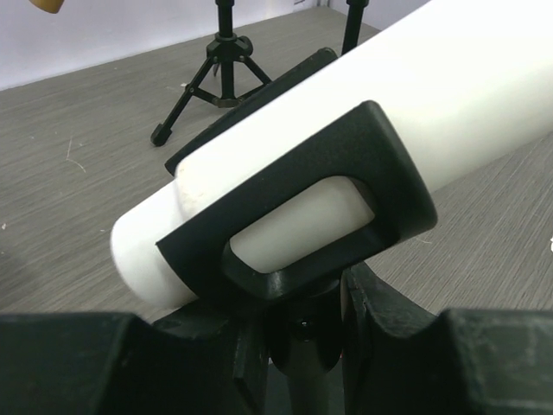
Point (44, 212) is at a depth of 33 centimeters.
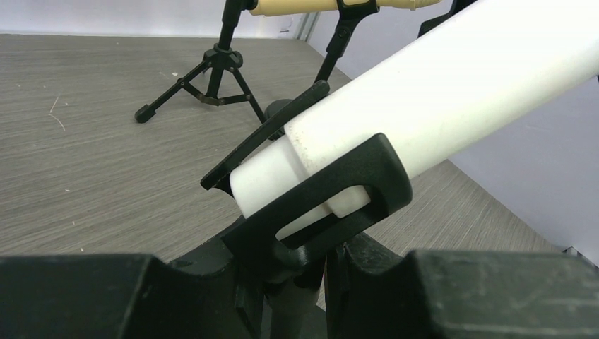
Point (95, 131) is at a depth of 32 centimeters.
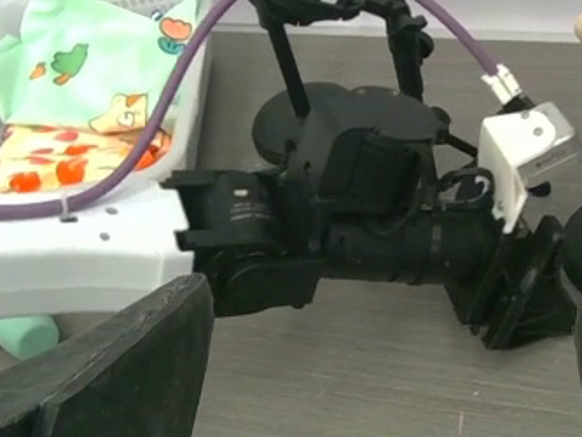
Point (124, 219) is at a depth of 41 centimeters.
